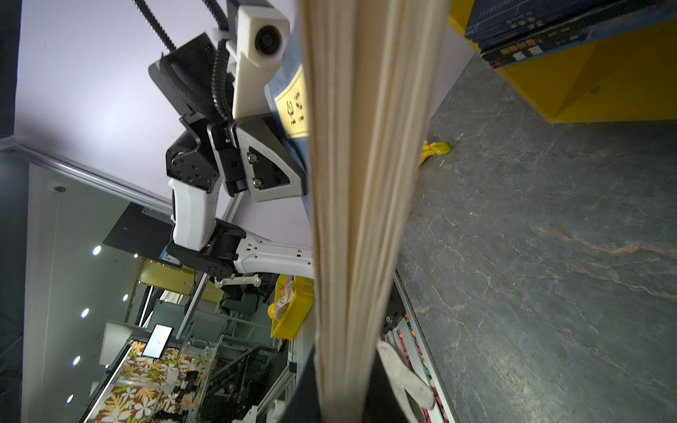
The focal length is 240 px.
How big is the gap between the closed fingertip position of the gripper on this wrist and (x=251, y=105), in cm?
18.5

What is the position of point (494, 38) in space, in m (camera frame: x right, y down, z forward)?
(0.168, -0.170, 0.261)

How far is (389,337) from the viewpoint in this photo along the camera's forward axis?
478 mm

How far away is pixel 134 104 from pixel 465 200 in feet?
2.70

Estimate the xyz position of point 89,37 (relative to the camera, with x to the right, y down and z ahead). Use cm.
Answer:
(-58.5, -35.9, 54.9)

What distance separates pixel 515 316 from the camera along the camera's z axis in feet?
0.99

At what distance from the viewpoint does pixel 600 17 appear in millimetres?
184

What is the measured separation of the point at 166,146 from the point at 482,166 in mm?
790

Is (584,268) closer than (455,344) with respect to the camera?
Yes

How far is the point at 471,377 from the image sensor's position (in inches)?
12.50

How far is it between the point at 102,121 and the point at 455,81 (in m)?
0.94

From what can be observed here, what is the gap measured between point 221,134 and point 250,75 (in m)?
0.06

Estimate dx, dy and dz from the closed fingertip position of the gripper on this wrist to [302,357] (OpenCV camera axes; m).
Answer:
(-0.128, 0.417, 0.677)

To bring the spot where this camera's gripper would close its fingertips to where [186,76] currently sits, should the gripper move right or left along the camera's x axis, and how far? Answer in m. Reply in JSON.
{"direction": "left", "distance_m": 0.149}

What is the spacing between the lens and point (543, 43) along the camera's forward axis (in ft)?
0.76

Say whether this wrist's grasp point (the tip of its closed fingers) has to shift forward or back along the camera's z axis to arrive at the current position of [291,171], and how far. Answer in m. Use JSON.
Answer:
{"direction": "forward", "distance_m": 0.073}

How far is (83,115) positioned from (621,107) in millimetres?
1054

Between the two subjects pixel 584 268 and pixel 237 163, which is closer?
pixel 237 163

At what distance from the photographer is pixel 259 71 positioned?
187 millimetres

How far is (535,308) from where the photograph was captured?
286mm

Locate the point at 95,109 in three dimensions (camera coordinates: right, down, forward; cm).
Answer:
(-63.4, -22.5, 60.9)

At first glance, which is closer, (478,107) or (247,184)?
(247,184)

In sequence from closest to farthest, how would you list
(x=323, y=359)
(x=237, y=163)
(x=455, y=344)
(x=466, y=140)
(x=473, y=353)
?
(x=323, y=359) → (x=237, y=163) → (x=473, y=353) → (x=455, y=344) → (x=466, y=140)

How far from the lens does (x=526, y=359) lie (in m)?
0.27

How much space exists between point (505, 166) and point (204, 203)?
18.96 inches

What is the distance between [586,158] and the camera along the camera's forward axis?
0.983ft

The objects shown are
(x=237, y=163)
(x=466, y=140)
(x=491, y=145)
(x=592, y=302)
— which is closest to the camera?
(x=237, y=163)
